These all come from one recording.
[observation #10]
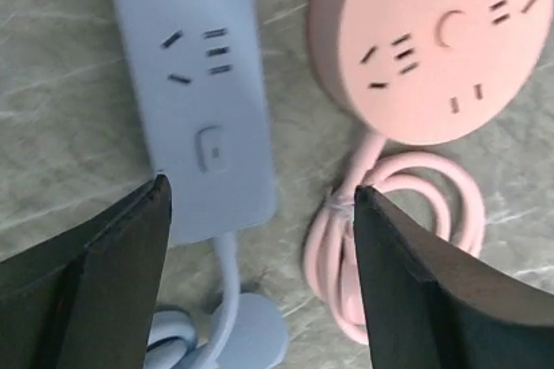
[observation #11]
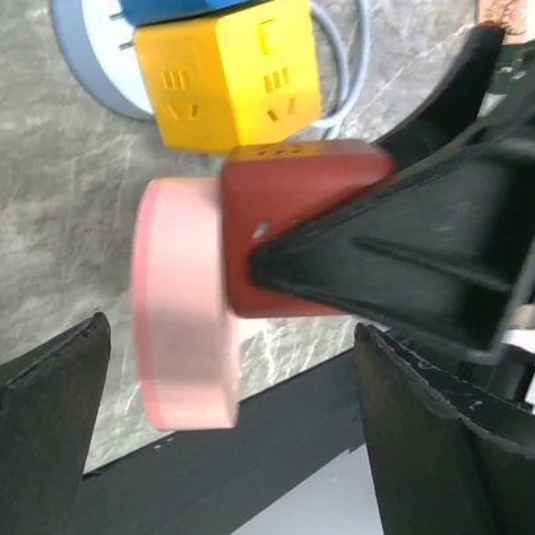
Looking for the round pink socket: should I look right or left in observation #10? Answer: right
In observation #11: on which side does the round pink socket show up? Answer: left
